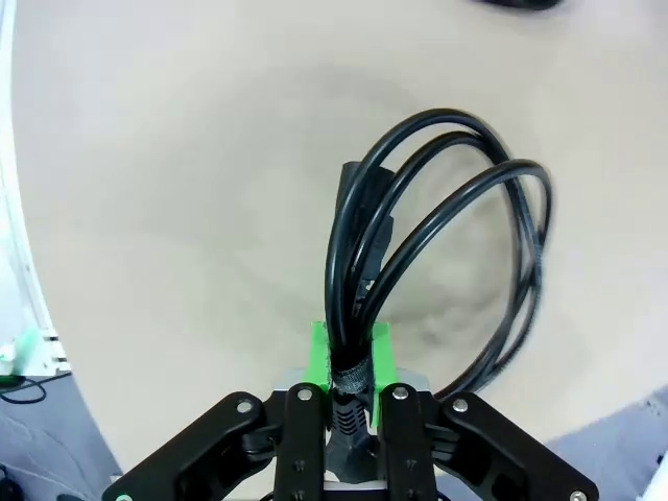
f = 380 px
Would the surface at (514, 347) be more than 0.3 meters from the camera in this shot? no
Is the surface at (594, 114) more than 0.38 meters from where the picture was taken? no
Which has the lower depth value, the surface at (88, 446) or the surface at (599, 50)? the surface at (599, 50)
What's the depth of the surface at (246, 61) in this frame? about 0.185 meters
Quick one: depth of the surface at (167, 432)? about 0.248 meters
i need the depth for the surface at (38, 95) about 0.175 meters
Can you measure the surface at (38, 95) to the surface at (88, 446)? about 1.804 meters
